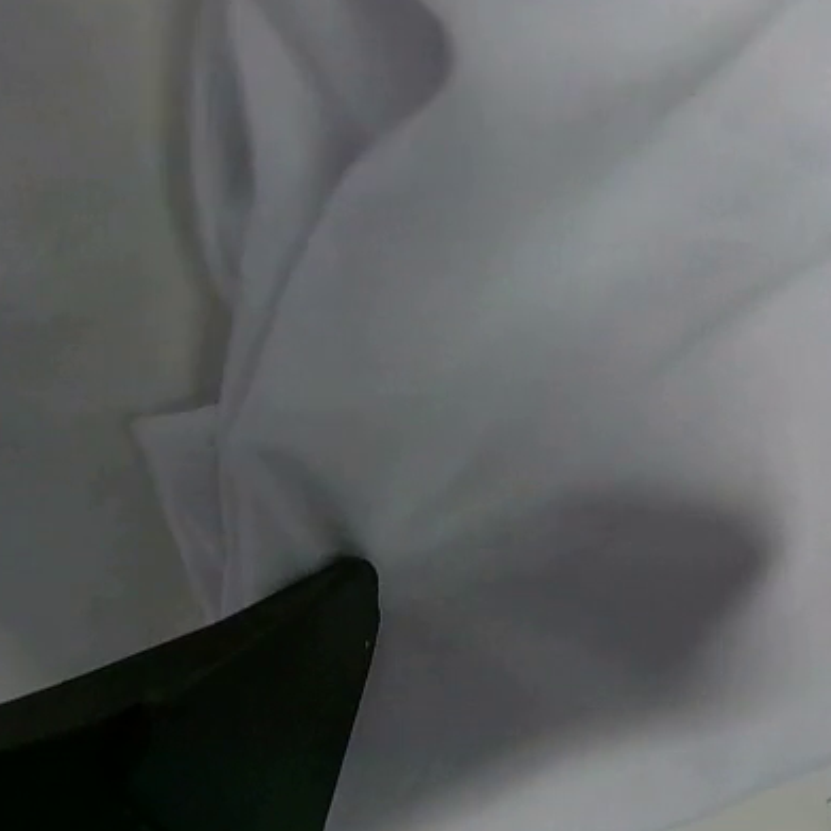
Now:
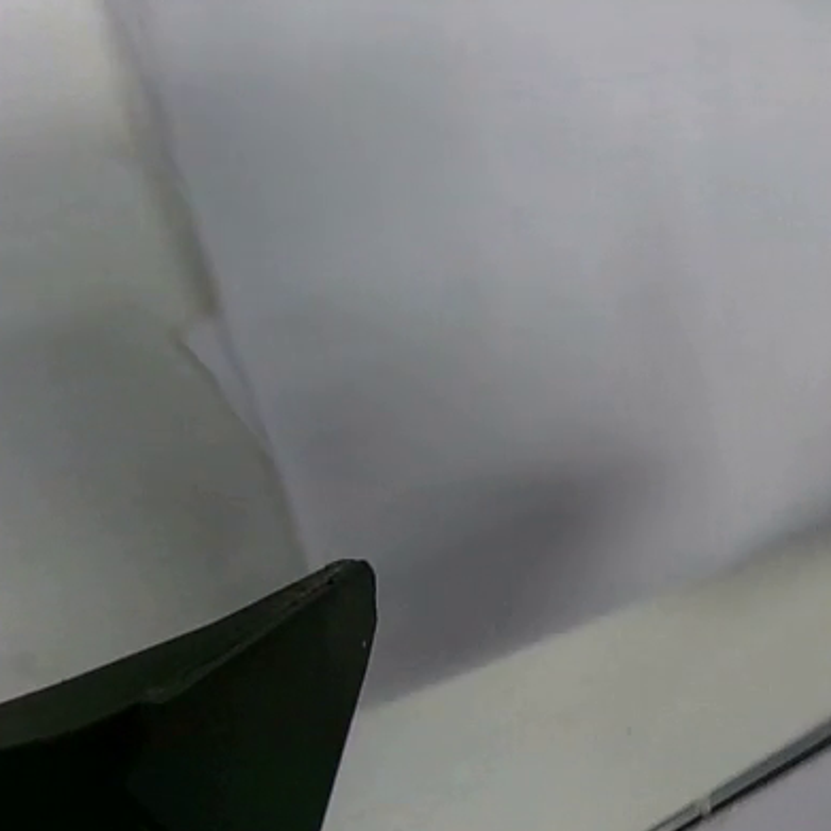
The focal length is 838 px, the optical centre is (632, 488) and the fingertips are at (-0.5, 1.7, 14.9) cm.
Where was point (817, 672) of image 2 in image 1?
[806, 825]
